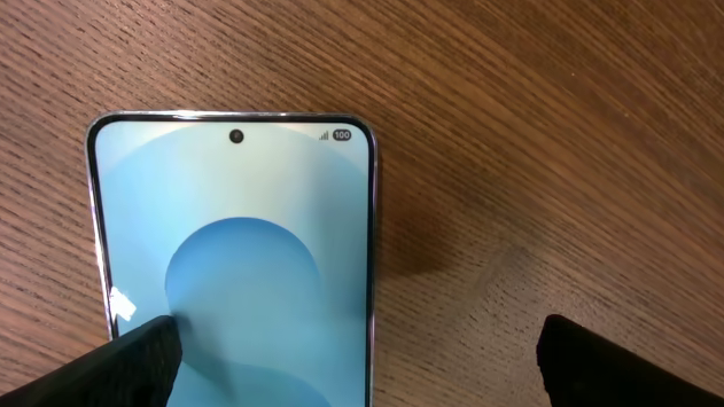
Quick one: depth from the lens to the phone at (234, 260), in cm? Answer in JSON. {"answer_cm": 9.7}
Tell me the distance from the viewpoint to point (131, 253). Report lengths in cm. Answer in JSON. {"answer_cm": 9.3}
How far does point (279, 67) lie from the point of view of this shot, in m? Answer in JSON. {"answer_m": 0.098}
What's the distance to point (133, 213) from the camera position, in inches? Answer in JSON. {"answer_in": 3.6}
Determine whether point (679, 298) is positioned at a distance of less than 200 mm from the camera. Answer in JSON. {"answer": true}
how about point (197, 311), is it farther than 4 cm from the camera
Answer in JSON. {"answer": true}
